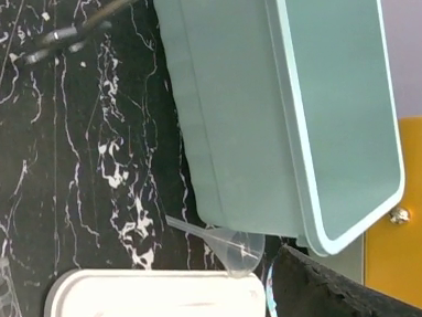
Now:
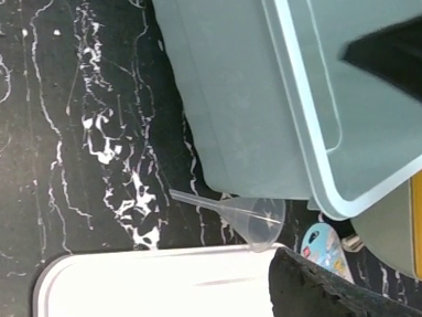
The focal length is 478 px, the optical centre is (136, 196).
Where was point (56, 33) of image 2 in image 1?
[82, 65]
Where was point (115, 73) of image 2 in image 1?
[127, 106]
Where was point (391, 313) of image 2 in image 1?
on the gripper
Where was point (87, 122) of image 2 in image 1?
[102, 147]
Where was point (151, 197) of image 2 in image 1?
[149, 221]
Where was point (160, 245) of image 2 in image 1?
[154, 266]
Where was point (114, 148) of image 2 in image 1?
[122, 174]
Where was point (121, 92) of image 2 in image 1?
[132, 123]
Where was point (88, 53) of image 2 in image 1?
[107, 86]
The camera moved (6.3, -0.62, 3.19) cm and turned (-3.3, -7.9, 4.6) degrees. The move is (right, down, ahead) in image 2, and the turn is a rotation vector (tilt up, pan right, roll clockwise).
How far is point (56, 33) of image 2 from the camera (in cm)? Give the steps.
Same point in image 1: (82, 65)
Lens distortion: small
Corrected for the turn = (82, 65) rotated by (3.3, 7.9, -4.6) degrees = (136, 38)
Shift in x = 136 - 56 = 80 px
Pixels from centre = 136 - 136 = 0 px
Depth = (focal length × move right - pixels from centre × move ahead) / shift = (478 × 6.3 - 0 × 3.19) / 80 = (3011.4 - 0) / 80 = 3011.4 / 80 = 37.6 cm
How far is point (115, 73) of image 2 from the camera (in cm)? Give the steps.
Same point in image 1: (127, 106)
Lens distortion: small
Corrected for the turn = (127, 106) rotated by (3.3, 7.9, -4.6) degrees = (185, 75)
Shift in x = 185 - 115 = 70 px
Pixels from centre = 185 - 136 = 49 px
Depth = (focal length × move right - pixels from centre × move ahead) / shift = (478 × 6.3 - 49 × 3.19) / 70 = (3011.4 - 156.31) / 70 = 2855.09 / 70 = 40.8 cm
